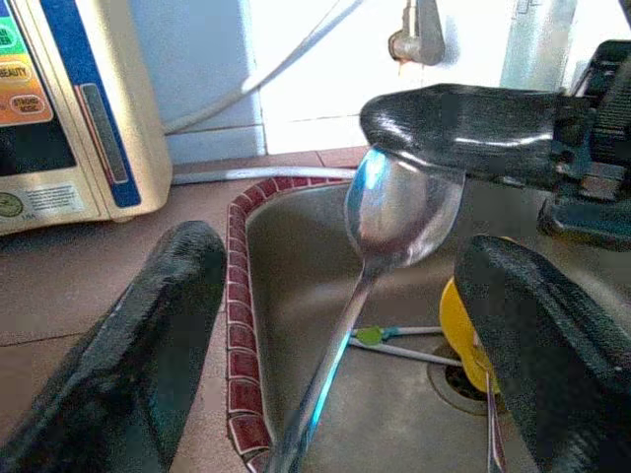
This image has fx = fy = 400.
- How far are pixel (514, 115) and the spoon at (400, 212) from each other? Answer in inches.
- 1.9 inches.
- What's the depth to the spoon at (400, 212)? Answer in inches.
- 5.7 inches.
- Find the real distance, not the image one, between pixel (80, 270) and pixel (122, 318). Answer in inches.
- 10.1 inches.
- Check whether pixel (433, 329) lies at a greater depth than pixel (514, 115).
- Yes.
- What's the as-the-crow-flies distance from pixel (282, 18) to pixel (316, 83)? Answer in inches.
- 2.9 inches.
- Tell me which of pixel (122, 318) and pixel (22, 115) sits nearer to the lens.
- Pixel (122, 318).
- what is distance of pixel (282, 18) to the camera
Answer in inches.
- 15.8 inches.
